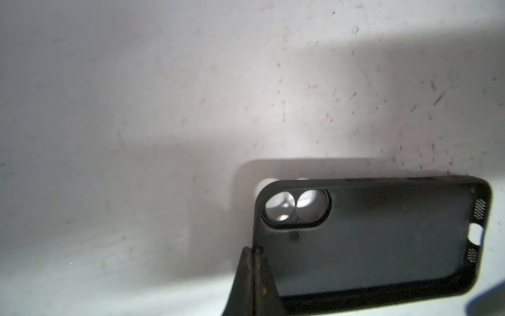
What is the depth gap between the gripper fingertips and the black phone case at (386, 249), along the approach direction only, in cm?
1.2 centimeters

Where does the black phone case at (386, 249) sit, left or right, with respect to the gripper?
right

